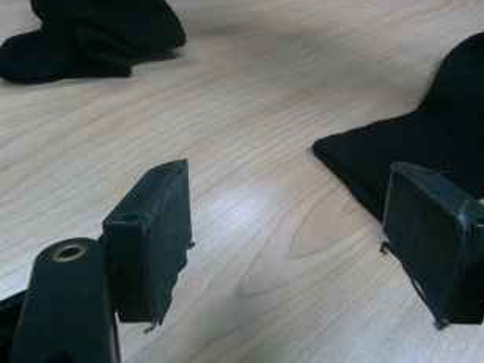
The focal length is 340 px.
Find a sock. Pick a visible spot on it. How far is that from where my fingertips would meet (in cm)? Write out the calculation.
Where the fingertips would meet: at (288, 194), depth ≈ 11.2 cm
Sock: at (110, 24), depth ≈ 18.5 cm
Forward = object depth - fingertip depth = 18.5 - 11.2 = 7.3 cm
Right of the fingertips ≈ -9.0 cm
Down from the fingertips ≈ -8.9 cm
Distance = √(forward² + right² + down²) = √(7.3² + (-9.0)² + (-8.9)²) = 14.6 cm
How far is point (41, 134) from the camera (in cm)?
16.2
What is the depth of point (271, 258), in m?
0.14
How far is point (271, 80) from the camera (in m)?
0.23
